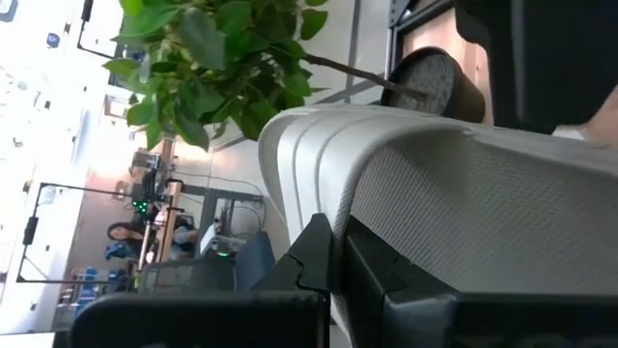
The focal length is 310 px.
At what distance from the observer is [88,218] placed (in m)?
3.17

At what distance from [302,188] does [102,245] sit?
3.83 metres

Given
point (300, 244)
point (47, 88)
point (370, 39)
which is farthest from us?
point (47, 88)

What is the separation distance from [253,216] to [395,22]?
251.2 centimetres

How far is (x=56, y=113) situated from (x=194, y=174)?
144.8 centimetres

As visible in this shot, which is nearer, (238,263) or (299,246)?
(299,246)

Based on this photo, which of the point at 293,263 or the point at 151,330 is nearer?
the point at 151,330

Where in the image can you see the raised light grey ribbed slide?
(463, 193)

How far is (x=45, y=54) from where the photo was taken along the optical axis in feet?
9.86

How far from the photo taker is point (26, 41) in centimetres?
291.9

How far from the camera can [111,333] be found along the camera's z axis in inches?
1.35

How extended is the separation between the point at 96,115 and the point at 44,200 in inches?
38.13

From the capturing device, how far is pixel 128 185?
338.4cm

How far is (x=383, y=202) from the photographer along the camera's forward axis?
131mm

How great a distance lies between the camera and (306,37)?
0.838ft

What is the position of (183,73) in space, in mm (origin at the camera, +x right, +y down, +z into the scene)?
(-98, -79, 239)

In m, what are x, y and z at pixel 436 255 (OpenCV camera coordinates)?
(0.054, 0.034, 0.133)

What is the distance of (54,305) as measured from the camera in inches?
118.66
